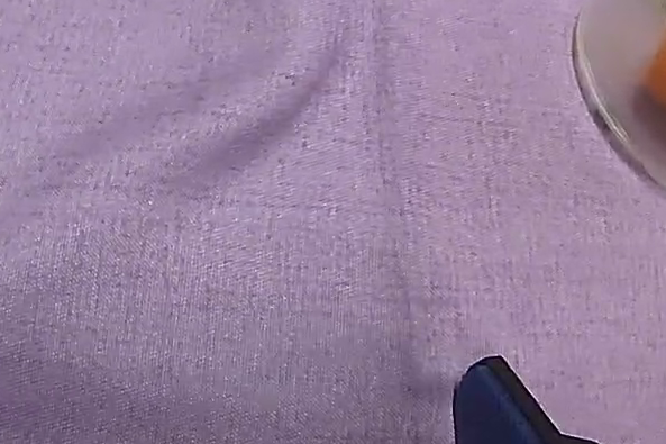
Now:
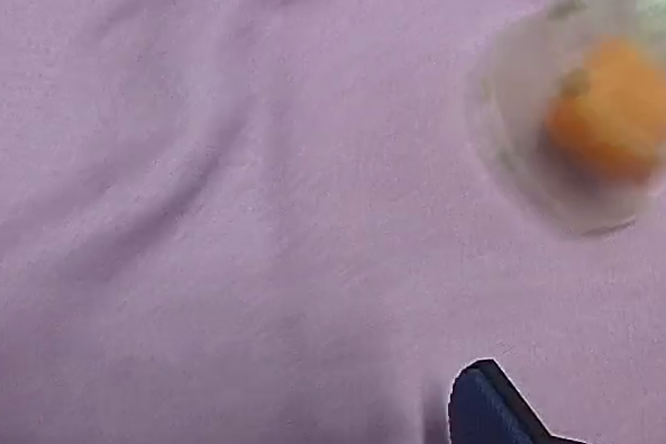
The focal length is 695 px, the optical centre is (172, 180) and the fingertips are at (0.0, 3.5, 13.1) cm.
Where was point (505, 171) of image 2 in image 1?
[604, 124]
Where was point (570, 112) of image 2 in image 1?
out of view
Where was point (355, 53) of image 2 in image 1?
out of view
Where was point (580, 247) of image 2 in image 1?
out of view
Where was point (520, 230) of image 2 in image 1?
[620, 184]
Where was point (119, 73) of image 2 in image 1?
out of view
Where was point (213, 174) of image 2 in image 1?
[313, 98]
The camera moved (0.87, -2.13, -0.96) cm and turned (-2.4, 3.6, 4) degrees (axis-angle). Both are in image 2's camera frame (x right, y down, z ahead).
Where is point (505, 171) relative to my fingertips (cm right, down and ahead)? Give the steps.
Same point in image 1: (604, 124)
Lens distortion: too large to triangulate
Estimated depth ≈ 14.2 cm
Right of the camera ≈ 7.4 cm
Down from the camera ≈ -0.2 cm
From the fingertips = (right, down, depth) − fingertips = (7.4, -0.2, 14.2) − (0.0, 3.5, 13.1) = (7.4, -3.7, 1.1) cm
Is that point where the fingertips would close? no
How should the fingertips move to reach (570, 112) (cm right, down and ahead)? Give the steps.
Same point in image 1: out of view, so can't triangulate
Estimated depth ≈ 12.5 cm
Right of the camera ≈ 8.2 cm
Down from the camera ≈ -1.4 cm
From the fingertips = (right, down, depth) − fingertips = (8.2, -1.4, 12.5) − (0.0, 3.5, 13.1) = (8.2, -4.9, -0.6) cm
Is that point where the fingertips would close? no
